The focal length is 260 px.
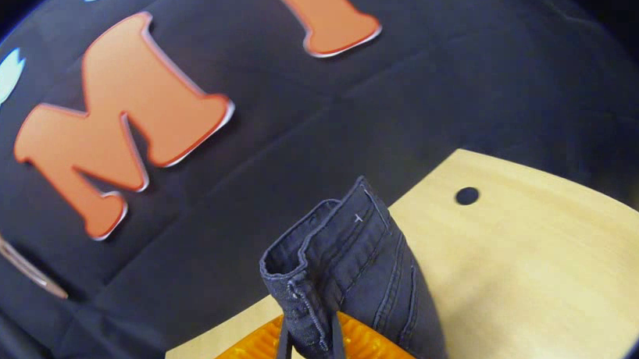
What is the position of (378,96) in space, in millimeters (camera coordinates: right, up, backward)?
(118, 191, -467)

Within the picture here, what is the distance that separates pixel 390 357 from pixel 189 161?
38.3cm

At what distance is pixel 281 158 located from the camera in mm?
423

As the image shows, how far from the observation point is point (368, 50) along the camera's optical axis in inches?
16.53

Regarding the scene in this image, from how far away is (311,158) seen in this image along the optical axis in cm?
44.9

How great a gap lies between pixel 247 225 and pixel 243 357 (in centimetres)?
37.9

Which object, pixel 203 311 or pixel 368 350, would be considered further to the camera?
pixel 203 311

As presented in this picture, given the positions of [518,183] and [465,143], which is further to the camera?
[465,143]

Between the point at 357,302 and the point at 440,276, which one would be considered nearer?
the point at 357,302

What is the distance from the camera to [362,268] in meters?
0.155

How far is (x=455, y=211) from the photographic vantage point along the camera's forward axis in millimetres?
428

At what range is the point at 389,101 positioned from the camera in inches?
18.94

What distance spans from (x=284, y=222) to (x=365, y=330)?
380 mm

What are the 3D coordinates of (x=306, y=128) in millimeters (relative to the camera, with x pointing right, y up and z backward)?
(-21, 101, -424)

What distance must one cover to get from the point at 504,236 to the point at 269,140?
16.72 inches

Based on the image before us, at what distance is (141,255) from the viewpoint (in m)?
0.368

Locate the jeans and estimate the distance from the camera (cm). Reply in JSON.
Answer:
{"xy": [351, 266], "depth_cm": 15.0}

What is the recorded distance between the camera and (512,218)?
32.7 centimetres
